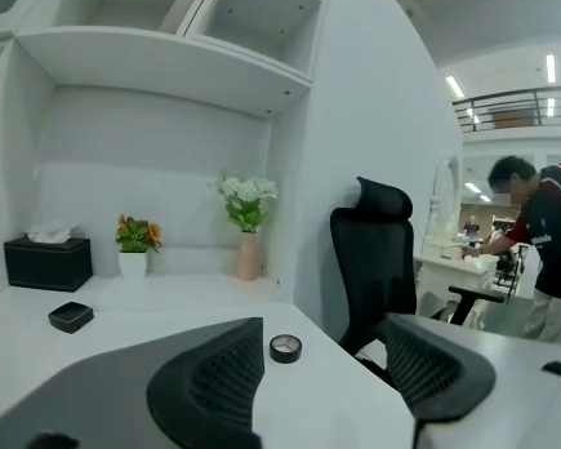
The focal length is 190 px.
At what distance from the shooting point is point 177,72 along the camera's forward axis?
377 millimetres

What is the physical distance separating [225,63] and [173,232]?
0.442 meters

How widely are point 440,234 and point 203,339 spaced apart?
163.2cm

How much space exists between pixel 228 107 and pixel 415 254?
133.0cm

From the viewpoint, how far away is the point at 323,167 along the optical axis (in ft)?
2.366

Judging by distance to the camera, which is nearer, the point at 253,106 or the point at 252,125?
the point at 253,106

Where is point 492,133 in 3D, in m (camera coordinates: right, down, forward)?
(3.745, -1.760, 2.039)

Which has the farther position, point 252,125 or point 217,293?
point 252,125

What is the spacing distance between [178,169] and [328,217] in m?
0.544

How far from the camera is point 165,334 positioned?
0.939 ft

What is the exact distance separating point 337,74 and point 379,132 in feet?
1.145

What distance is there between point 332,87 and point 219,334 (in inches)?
35.25

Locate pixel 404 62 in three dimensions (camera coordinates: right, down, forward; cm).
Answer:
(73.2, -107.2, 86.6)

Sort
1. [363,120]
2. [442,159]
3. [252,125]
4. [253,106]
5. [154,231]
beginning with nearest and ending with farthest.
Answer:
[154,231] < [253,106] < [252,125] < [363,120] < [442,159]

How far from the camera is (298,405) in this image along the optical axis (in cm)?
17.4

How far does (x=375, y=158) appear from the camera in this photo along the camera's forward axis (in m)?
0.833

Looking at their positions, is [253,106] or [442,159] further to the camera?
[442,159]

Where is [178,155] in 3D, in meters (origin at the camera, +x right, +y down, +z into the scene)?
(-0.292, -0.191, 0.527)

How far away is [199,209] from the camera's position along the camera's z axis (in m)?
0.570

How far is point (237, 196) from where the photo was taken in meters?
0.440

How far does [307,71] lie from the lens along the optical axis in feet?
1.257

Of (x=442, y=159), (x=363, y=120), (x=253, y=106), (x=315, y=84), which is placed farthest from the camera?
(x=442, y=159)

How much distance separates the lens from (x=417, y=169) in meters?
1.002
